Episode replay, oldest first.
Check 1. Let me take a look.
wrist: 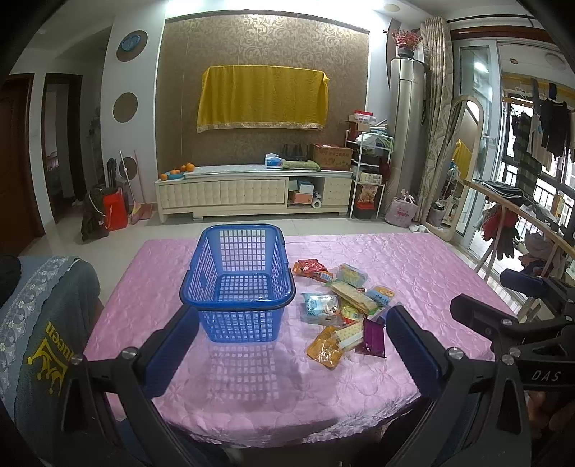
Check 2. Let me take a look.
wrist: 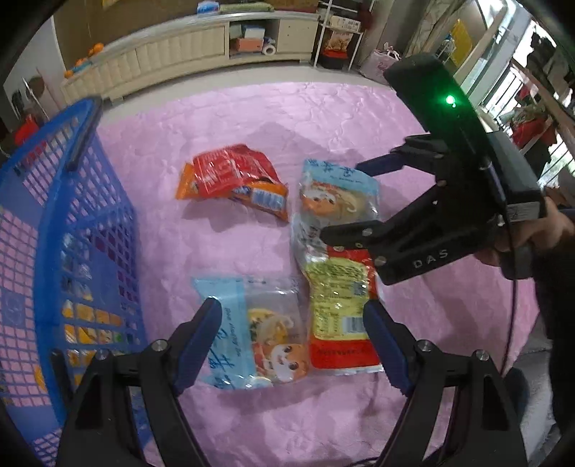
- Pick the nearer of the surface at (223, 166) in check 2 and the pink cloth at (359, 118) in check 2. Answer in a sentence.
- The surface at (223, 166) in check 2 is nearer.
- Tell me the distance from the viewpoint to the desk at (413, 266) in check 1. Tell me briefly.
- Close to 0.607 metres.
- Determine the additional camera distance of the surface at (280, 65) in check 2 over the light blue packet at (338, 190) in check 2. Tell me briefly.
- Something like 0.934 metres.
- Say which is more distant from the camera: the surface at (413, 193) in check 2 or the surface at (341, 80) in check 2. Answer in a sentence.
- It would be the surface at (341, 80) in check 2.
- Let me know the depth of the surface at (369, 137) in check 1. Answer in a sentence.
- It's 1.619 metres away.
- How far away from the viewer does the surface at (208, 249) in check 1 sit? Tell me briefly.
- 0.464 metres from the camera.
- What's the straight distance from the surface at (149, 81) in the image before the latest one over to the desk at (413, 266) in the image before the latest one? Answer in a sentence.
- I get 2.358 metres.
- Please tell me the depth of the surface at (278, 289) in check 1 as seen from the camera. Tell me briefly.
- Somewhere near 0.400 metres.
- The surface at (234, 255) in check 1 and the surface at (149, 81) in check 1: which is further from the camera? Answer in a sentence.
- The surface at (149, 81) in check 1 is more distant.
